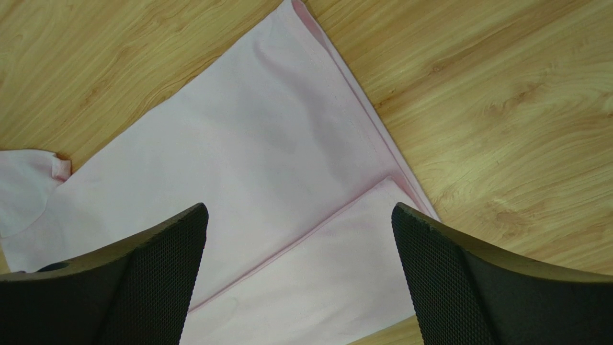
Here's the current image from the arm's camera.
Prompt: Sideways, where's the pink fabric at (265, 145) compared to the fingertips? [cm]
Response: Left by 3.8 cm.

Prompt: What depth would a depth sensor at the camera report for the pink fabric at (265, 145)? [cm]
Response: 31.9 cm.

